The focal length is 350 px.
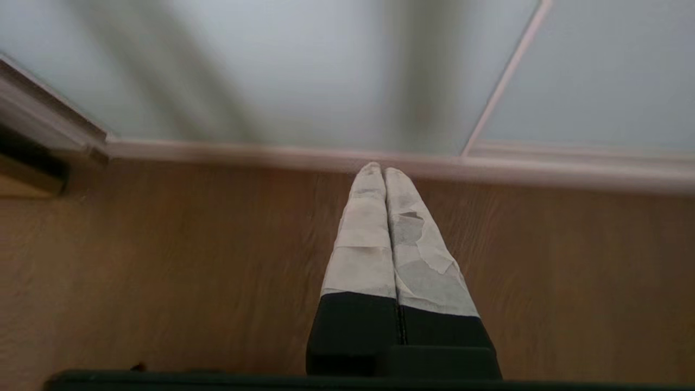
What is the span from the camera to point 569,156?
71.4 centimetres

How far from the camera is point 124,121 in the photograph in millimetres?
759

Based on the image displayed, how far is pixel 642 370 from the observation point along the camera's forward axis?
28.07 inches

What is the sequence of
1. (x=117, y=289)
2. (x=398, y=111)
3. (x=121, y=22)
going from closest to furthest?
(x=121, y=22), (x=398, y=111), (x=117, y=289)

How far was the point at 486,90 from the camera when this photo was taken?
54.3 cm

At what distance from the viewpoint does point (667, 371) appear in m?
0.711

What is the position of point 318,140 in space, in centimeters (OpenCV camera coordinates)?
(-6.8, -12.5, 77.2)

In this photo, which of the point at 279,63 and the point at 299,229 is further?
the point at 299,229

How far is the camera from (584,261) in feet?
2.560

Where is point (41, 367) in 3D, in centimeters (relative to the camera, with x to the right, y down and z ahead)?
(-66.2, 36.6, 75.0)

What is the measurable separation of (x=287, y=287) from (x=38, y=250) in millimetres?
619

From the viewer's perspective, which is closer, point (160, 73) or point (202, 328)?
point (160, 73)

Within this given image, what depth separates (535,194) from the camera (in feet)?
2.729

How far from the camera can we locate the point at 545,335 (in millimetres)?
737

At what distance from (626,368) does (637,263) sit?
0.225 meters

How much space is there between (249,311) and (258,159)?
14.03 inches

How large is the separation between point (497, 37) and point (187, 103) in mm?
547

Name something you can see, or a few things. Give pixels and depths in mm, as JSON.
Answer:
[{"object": "door", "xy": [304, 71], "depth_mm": 548}]
